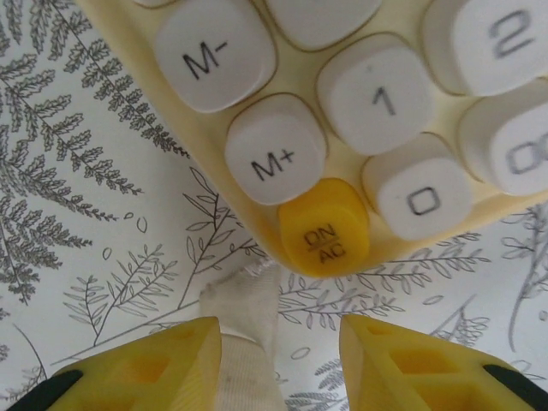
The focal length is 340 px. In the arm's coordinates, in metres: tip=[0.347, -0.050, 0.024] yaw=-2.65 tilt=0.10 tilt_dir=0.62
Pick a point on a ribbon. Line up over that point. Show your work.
Ribbon: pixel (244, 342)
Where the gripper would land: (284, 302)
Offset right in the image ≈ -0.012 m
Offset up in the image ≈ -0.015 m
Image right, in the arm's axes = (cos(yaw), sin(yaw)) = (cos(-2.65), sin(-2.65)) = (-0.882, -0.472)
Image up, in the arm's axes = (-sin(yaw), cos(yaw)) = (0.472, -0.882)
Move = offset right × image right + offset up × image up = -0.012 × (-0.882, -0.472) + (-0.015) × (0.472, -0.882) = (0.004, 0.019) m
Goal = tip + move = (0.347, -0.050) + (0.004, 0.019) = (0.351, -0.031) m
Distance to move = √(0.004² + 0.019²) = 0.019 m
Already lined up (within 0.02 m)? 0.019 < 0.02, so yes
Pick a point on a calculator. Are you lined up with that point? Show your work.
Calculator: pixel (342, 111)
Where the gripper would land: (284, 302)
Offset right in the image ≈ 0.011 m
Offset up in the image ≈ 0.063 m
Image right, in the arm's axes = (cos(yaw), sin(yaw)) = (cos(-2.65), sin(-2.65)) = (-0.882, -0.472)
Image up, in the arm's axes = (-sin(yaw), cos(yaw)) = (0.472, -0.882)
Move = offset right × image right + offset up × image up = 0.011 × (-0.882, -0.472) + 0.063 × (0.472, -0.882) = (0.020, -0.061) m
Goal = tip + move = (0.347, -0.050) + (0.020, -0.061) = (0.367, -0.111) m
Distance to move = √(0.020² + (-0.061)²) = 0.064 m
Lined up (within 0.02 m)? 0.064 ≥ 0.02, so no
